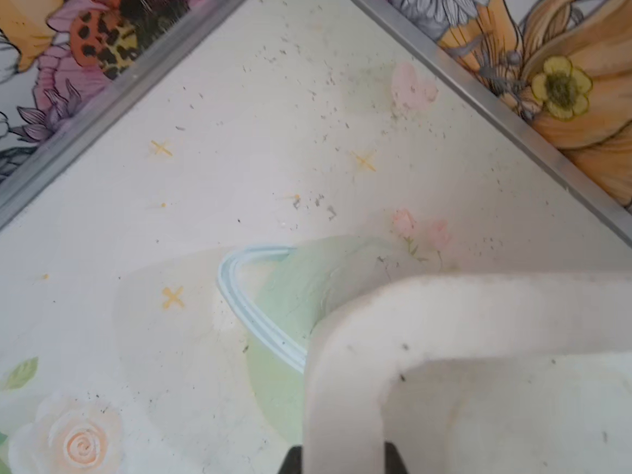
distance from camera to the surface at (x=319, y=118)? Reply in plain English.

From where the picture was taken, the surface at (x=319, y=118) is about 38.3 cm away.

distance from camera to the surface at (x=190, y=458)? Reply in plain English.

From where the picture was taken, the surface at (x=190, y=458) is about 31.0 cm away.

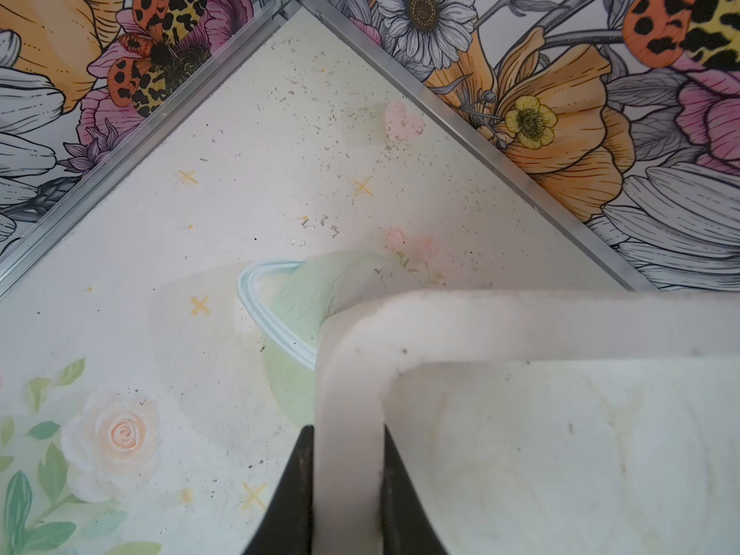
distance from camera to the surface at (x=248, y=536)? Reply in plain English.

From where the picture was taken, the surface at (x=248, y=536) is about 29.8 cm away.

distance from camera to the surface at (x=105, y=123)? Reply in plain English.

From where the picture was taken, the surface at (x=105, y=123) is about 31.2 cm away.

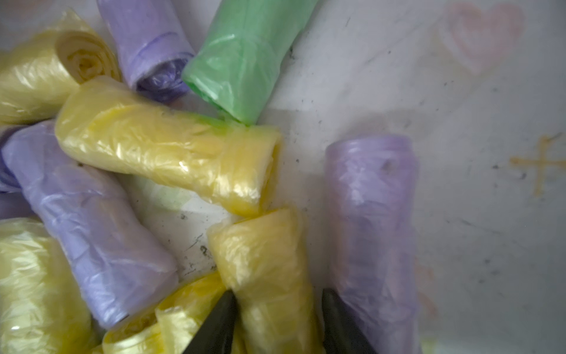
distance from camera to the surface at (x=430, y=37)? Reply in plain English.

From where the picture was taken, the surface at (x=430, y=37) is about 10.0 cm away.

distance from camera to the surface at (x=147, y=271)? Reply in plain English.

From where the picture was taken, the surface at (x=147, y=271) is about 9.7 cm away.

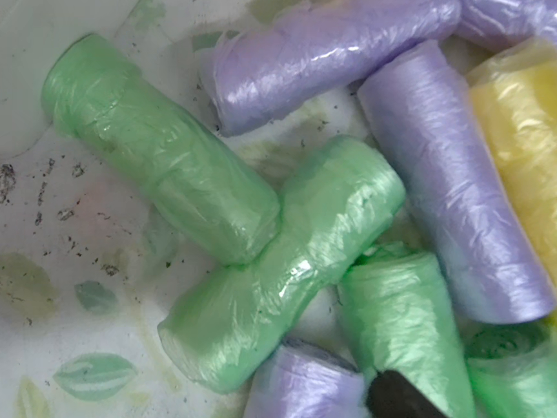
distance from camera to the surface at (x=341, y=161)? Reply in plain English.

From where the picture was taken, the surface at (x=341, y=161) is about 18.7 cm away.

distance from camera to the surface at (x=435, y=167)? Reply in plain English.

From where the picture was taken, the surface at (x=435, y=167) is about 19.1 cm away.

